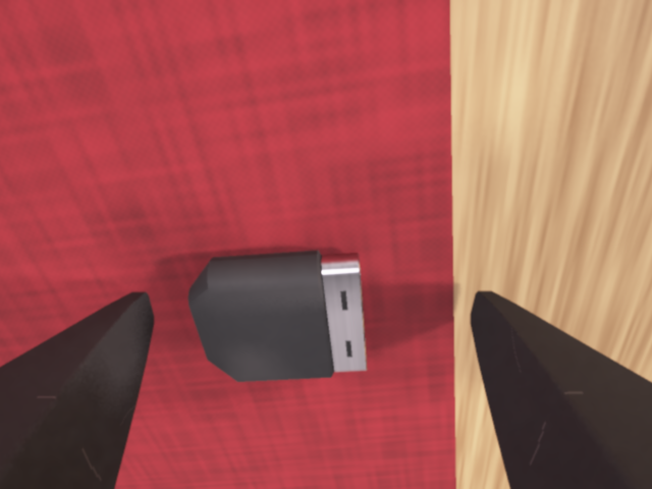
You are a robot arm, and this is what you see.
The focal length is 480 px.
In this picture, how far from the camera is the plug @ x=281, y=315? Answer in centimeters.
Answer: 10.0
Please report how much more distance separates the camera from the point at x=170, y=392 than from the point at x=148, y=281. Answer in centimeters.
Answer: 2.2
I'd like the distance from the camera to the point at x=82, y=69. Answer in centimeters.
Answer: 8.2
Estimate, in the real 3D scene, the distance from the point at x=148, y=281 to the plug @ x=281, y=315. Answer in centimeters.
Answer: 3.3
What distance separates the point at x=499, y=142 from the camera? Answer in centimeters.
Answer: 8.9
How far back from the lens is the point at x=9, y=18? Answer in centimeters.
Answer: 7.8
I'd like the distance from the camera to the point at x=649, y=364. Answer in centimeters.
Answer: 12.2
